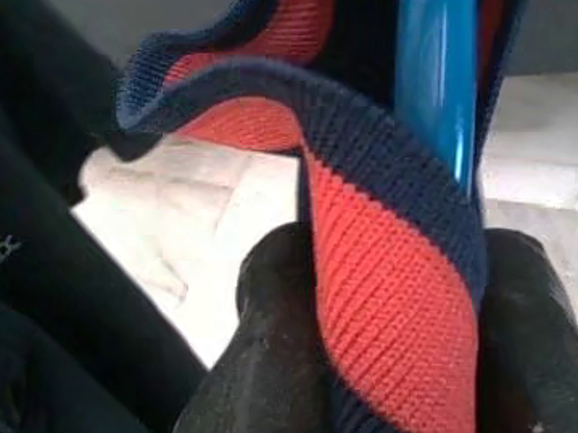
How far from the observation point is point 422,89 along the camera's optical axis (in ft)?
0.24

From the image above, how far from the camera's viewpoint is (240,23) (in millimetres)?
101

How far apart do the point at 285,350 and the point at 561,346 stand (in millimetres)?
27

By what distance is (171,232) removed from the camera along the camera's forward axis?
3.165 ft

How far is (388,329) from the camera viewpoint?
0.185 feet

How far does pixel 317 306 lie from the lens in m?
0.07

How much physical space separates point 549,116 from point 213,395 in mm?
1022

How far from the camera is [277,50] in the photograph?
10.1 centimetres

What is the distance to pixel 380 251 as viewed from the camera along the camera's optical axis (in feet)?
0.19

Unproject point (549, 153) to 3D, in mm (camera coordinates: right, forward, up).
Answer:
(393, 942, 95)

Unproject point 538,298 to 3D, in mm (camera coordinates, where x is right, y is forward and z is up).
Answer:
(27, 67, -9)

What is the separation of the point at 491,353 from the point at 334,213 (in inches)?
0.86

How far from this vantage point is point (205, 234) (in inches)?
37.63

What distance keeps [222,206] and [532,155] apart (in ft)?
1.55

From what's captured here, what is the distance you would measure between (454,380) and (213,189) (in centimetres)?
95.4

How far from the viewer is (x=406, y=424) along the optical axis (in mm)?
55

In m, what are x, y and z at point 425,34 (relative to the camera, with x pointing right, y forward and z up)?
(0.016, 0.076, 0.021)

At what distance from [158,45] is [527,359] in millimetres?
73
